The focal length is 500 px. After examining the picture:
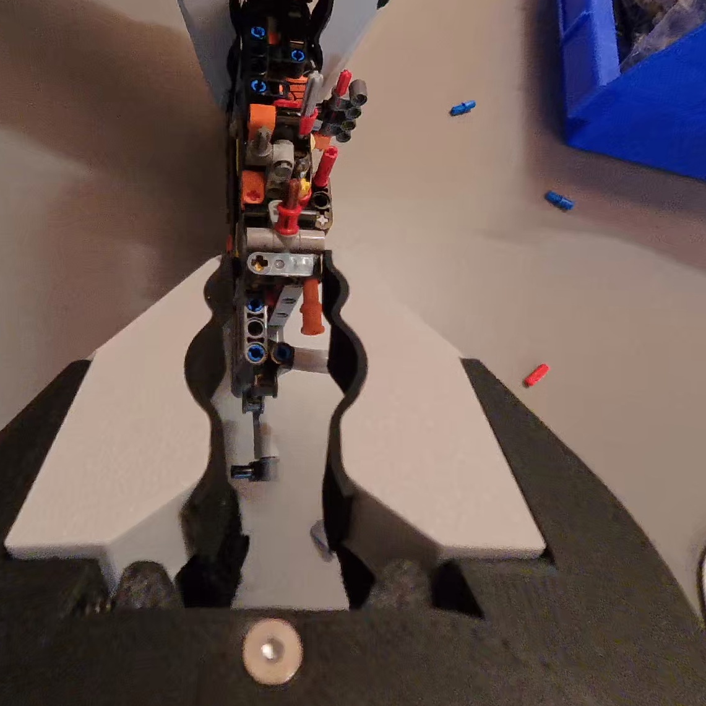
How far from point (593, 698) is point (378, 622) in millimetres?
20

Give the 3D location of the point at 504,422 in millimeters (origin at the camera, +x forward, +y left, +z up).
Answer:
(87, -23, -10)

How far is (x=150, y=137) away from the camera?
0.819 feet

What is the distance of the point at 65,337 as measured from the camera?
8.34 inches

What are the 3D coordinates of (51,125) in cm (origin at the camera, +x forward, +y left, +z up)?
(23.4, 16.3, 12.3)

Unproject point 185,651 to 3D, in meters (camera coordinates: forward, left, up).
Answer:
(0.050, 0.017, -0.029)

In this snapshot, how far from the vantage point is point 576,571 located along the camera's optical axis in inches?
2.69

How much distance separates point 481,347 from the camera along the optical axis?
27.6 cm

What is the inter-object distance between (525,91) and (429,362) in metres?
0.32

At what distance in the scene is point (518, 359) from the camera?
281mm

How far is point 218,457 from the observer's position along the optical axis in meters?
0.07

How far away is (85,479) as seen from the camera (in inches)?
2.66

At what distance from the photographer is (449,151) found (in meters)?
0.31

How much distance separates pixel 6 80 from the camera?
0.23 meters
